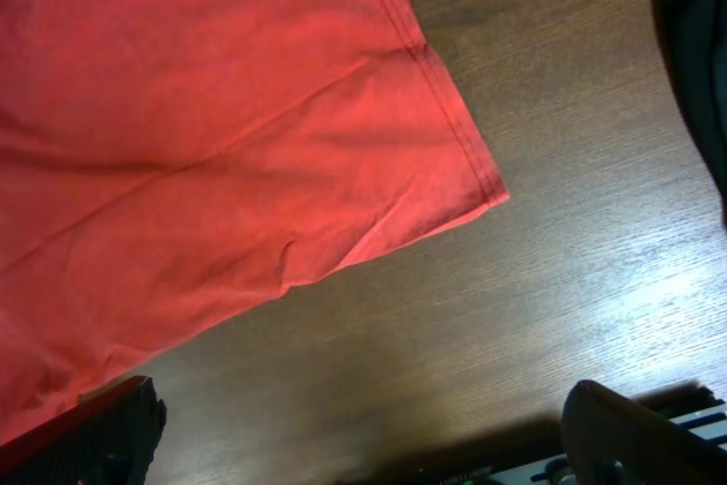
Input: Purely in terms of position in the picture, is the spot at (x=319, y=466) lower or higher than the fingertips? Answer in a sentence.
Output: In the picture, the spot at (x=319, y=466) appears lower than the fingertips.
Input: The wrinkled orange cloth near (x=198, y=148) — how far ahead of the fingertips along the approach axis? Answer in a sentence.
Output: In the pointing direction, the distance still to close between the jaws and the wrinkled orange cloth near (x=198, y=148) is 251 millimetres.
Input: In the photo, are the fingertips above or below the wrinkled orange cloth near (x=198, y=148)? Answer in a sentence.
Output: In the photo, the fingertips are below the wrinkled orange cloth near (x=198, y=148).
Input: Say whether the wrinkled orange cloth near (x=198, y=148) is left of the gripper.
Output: Yes.
